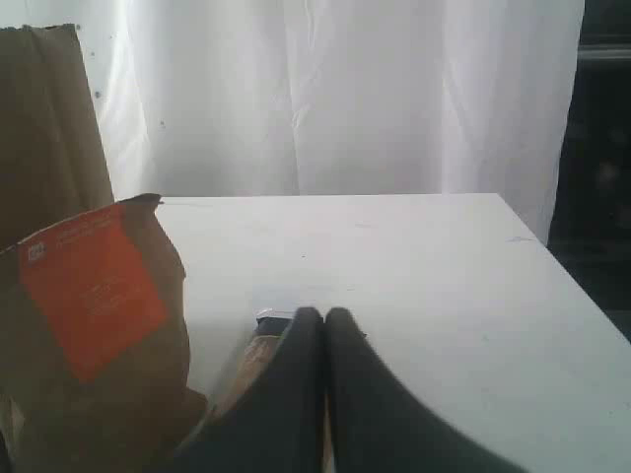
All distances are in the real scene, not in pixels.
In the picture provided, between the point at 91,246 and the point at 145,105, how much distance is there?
572mm

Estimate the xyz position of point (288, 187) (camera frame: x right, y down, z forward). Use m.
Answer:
(-0.045, -0.047, 0.843)

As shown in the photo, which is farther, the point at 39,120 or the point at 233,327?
the point at 233,327

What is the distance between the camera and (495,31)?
2.337 ft

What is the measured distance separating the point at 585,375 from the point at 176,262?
0.336 m

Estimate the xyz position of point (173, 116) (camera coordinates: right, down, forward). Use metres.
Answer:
(-0.233, -0.161, 0.804)

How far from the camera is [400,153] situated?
805mm

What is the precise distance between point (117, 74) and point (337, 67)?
35.3 centimetres

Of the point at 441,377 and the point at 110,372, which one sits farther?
the point at 441,377

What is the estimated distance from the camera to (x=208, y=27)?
74.3 cm

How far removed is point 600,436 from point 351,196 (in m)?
0.481

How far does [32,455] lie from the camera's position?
0.269 metres

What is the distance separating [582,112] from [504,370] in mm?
680

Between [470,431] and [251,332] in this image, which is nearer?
[470,431]

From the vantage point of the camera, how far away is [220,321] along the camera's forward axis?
465 mm

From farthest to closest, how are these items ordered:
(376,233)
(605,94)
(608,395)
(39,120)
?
(605,94), (376,233), (608,395), (39,120)

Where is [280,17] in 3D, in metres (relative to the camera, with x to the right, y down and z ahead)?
(-0.050, -0.295, 0.730)

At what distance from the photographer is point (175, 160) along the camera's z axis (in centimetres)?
83.5

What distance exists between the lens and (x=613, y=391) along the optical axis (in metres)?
0.383

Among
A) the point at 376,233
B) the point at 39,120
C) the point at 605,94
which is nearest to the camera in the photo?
the point at 39,120

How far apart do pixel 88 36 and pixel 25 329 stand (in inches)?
25.35

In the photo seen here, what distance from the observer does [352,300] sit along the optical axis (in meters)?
0.500

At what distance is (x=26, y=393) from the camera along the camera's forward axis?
0.260m
